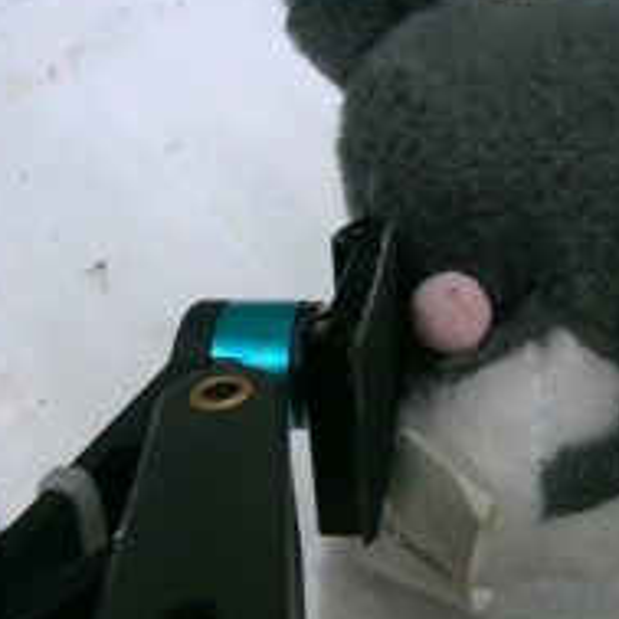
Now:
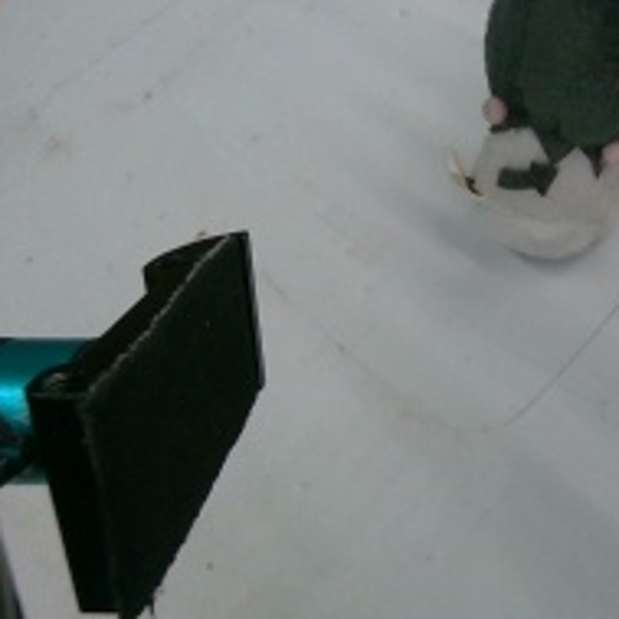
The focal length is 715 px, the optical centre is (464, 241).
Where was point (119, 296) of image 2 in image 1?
[0, 332]
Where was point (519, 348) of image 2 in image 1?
hidden
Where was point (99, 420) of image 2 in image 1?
on the gripper
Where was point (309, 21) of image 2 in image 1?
out of view
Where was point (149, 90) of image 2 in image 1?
[54, 64]
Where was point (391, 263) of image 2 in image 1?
hidden
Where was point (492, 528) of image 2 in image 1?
out of view
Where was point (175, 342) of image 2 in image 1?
on the gripper
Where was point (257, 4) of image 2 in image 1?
out of view
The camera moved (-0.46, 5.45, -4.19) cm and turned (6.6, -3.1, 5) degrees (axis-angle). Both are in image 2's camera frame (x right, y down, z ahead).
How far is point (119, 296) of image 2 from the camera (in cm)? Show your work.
Match in image 1: (0, 332)
Lens distortion: small
With the camera's turn undone = (0, 332) rotated by (-6.6, 3.1, -5) degrees = (56, 451)
Shift in y = 451 − 296 = 155 px
Pixels from centre = 451 − 241 = 210 px
Depth = (focal length × move down − pixels from centre × move ahead) / shift = (715 × 5.45 − 210 × (-4.19)) / 155 = (3896.75 − (-879.9)) / 155 = 4776.65 / 155 = 30.8 cm
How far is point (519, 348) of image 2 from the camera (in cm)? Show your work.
Match in image 1: hidden, so can't triangulate
Estimated depth ≈ 24.7 cm
